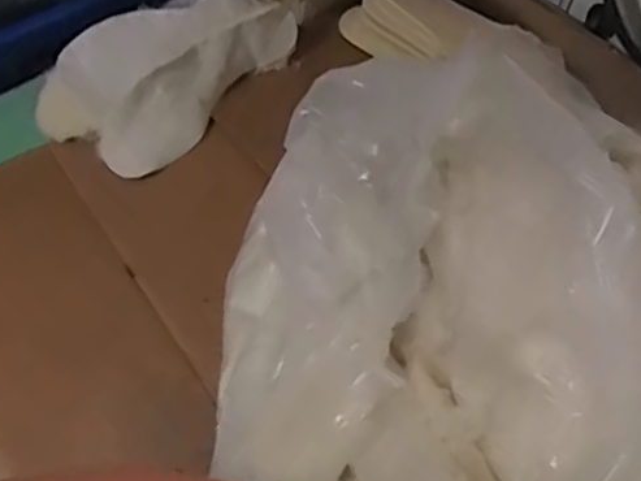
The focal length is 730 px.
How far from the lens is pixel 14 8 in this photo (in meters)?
0.86

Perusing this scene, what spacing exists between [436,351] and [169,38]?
539 millimetres

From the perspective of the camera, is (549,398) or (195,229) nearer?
(549,398)

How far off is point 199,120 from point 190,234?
0.15 m

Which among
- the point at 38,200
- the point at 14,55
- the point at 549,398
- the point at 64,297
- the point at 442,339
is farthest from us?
the point at 64,297

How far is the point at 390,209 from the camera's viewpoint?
20.49 inches

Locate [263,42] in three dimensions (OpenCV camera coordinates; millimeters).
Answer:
(-67, -232, 862)

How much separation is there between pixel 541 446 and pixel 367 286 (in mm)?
165

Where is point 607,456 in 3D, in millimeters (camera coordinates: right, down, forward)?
(184, 139, 474)

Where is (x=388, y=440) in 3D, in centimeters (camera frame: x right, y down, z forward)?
(4.9, 14.6, 53.3)

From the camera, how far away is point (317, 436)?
517 mm

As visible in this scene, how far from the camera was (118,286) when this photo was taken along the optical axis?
124.9 cm

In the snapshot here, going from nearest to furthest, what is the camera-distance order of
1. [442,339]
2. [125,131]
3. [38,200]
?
[442,339]
[125,131]
[38,200]

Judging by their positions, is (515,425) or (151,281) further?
(151,281)

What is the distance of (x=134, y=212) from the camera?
850 millimetres

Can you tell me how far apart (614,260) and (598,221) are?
3.1 centimetres

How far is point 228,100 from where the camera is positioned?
2.849 feet

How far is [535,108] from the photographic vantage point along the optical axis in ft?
1.73

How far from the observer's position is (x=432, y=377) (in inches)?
22.12

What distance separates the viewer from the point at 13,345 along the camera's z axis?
1279mm

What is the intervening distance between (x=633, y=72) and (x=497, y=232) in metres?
0.31

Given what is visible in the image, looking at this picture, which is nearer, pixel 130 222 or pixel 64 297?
pixel 130 222

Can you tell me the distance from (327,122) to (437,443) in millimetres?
251
